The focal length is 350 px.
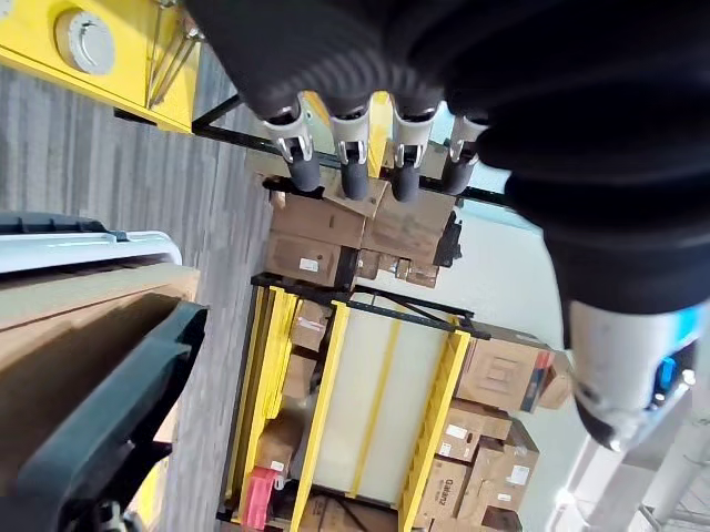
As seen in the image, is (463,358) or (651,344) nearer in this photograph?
(651,344)

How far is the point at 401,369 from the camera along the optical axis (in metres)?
2.23

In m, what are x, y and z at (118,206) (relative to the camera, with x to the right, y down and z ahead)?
(-0.613, -0.194, 0.865)

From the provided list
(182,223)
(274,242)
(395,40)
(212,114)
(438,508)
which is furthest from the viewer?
(438,508)

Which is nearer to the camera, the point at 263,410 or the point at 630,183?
the point at 630,183

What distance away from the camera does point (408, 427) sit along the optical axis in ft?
7.61

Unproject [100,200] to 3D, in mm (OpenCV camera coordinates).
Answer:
(-621, -199, 816)

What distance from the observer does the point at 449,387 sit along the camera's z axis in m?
1.95

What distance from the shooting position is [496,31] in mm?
68

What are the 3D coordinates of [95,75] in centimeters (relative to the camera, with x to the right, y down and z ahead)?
(-42.2, -33.0, 54.3)

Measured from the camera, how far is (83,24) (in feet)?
1.62

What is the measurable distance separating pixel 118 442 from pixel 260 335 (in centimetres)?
172.1

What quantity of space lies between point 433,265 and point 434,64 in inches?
72.67

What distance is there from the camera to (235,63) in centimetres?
8.1

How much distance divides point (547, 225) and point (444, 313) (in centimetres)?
208.6

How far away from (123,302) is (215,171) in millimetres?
1040

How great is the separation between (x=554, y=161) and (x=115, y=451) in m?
0.35

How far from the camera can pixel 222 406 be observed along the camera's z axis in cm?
182.3

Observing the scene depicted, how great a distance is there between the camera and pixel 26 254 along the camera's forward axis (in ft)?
0.95

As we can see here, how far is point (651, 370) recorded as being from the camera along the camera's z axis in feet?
0.38

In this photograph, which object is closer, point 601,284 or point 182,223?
point 601,284

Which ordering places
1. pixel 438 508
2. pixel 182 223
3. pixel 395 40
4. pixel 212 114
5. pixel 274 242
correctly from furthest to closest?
1. pixel 438 508
2. pixel 274 242
3. pixel 182 223
4. pixel 212 114
5. pixel 395 40

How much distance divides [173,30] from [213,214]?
69.0 cm
